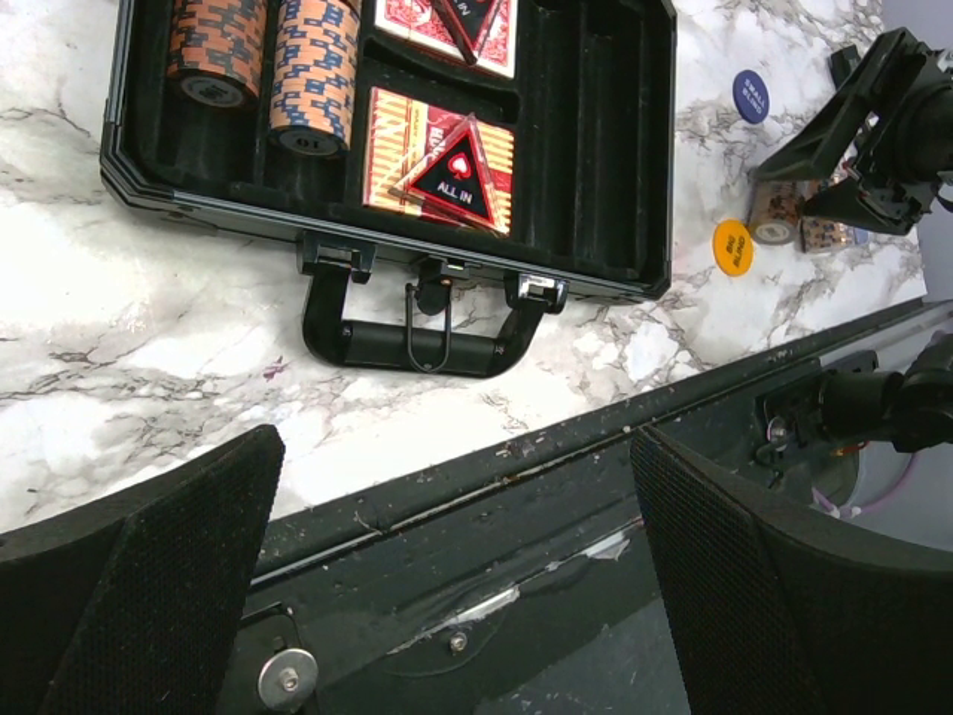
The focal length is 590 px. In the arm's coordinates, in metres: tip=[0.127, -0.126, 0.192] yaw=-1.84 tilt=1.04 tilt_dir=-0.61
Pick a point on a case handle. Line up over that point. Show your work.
Case handle: pixel (349, 343)
Spot straight below the gripper: (293, 423)
Gap right in the picture ~ 0.023 m
Gap up in the picture ~ 0.042 m
Picture right, in the arm's axes = (cos(yaw), sin(yaw)) = (cos(-1.84), sin(-1.84)) = (-0.266, -0.964)
Picture up, in the arm's axes = (-sin(yaw), cos(yaw)) = (0.964, -0.266)
Move = gap right * picture right + gap up * picture up = 0.023 * (-0.266, -0.964) + 0.042 * (0.964, -0.266) = (0.034, -0.033) m
Target = tip + move = (0.127, -0.126) + (0.034, -0.033) = (0.161, -0.159) m
Distance to move = sqrt(0.034**2 + (-0.033)**2) = 0.047 m
Already lined up (within 0.02 m)? 0.047 >= 0.02, so no
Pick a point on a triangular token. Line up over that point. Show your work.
Triangular token: pixel (451, 179)
Spot straight below the gripper: (293, 423)
Gap right in the picture ~ 0.073 m
Gap up in the picture ~ 0.134 m
Picture right, in the arm's axes = (cos(yaw), sin(yaw)) = (cos(-1.84), sin(-1.84)) = (-0.266, -0.964)
Picture up, in the arm's axes = (-sin(yaw), cos(yaw)) = (0.964, -0.266)
Move = gap right * picture right + gap up * picture up = 0.073 * (-0.266, -0.964) + 0.134 * (0.964, -0.266) = (0.110, -0.106) m
Target = tip + move = (0.127, -0.126) + (0.110, -0.106) = (0.237, -0.232) m
Distance to move = sqrt(0.110**2 + (-0.106)**2) = 0.153 m
Already lined up (within 0.02 m)? 0.153 >= 0.02, so no
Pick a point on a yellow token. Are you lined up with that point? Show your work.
Yellow token: pixel (733, 245)
Spot straight below the gripper: (293, 423)
Gap right in the picture ~ 0.363 m
Gap up in the picture ~ 0.149 m
Picture right, in the arm's axes = (cos(yaw), sin(yaw)) = (cos(-1.84), sin(-1.84)) = (-0.266, -0.964)
Picture up, in the arm's axes = (-sin(yaw), cos(yaw)) = (0.964, -0.266)
Move = gap right * picture right + gap up * picture up = 0.363 * (-0.266, -0.964) + 0.149 * (0.964, -0.266) = (0.047, -0.390) m
Target = tip + move = (0.127, -0.126) + (0.047, -0.390) = (0.174, -0.516) m
Distance to move = sqrt(0.047**2 + (-0.390)**2) = 0.393 m
Lined up (within 0.02 m)? 0.393 >= 0.02, so no
